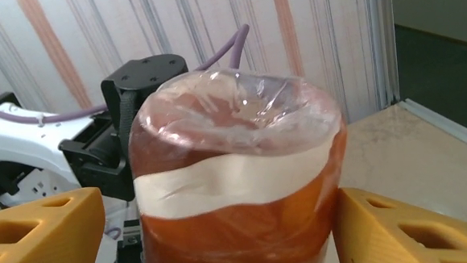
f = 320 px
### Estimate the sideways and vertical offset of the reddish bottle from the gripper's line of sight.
right: 4 mm and up: 25 mm

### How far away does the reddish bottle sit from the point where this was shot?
76 mm

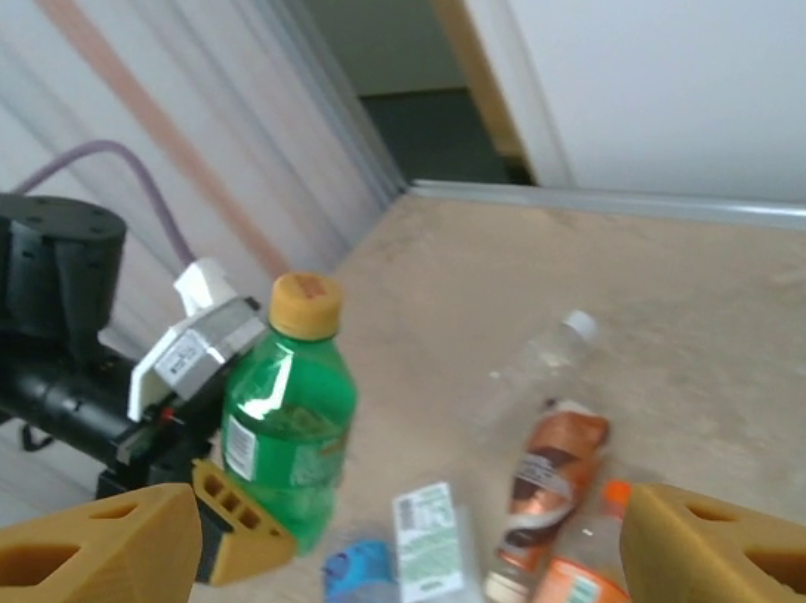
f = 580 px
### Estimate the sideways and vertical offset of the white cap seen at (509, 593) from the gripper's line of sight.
right: 73 mm and down: 313 mm

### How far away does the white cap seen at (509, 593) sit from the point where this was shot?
428 mm

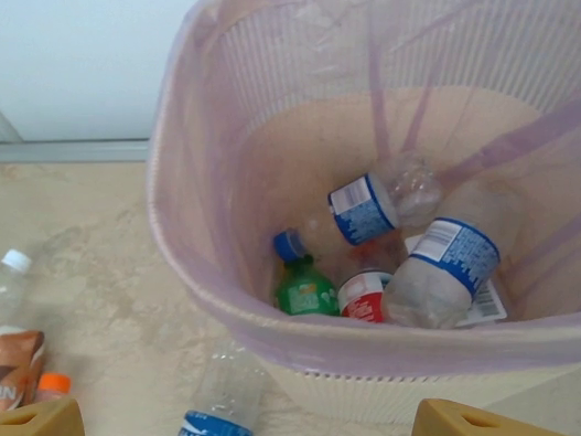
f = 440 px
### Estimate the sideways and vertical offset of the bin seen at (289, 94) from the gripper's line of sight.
right: 30 mm and up: 38 mm

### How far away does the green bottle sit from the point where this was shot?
413 mm

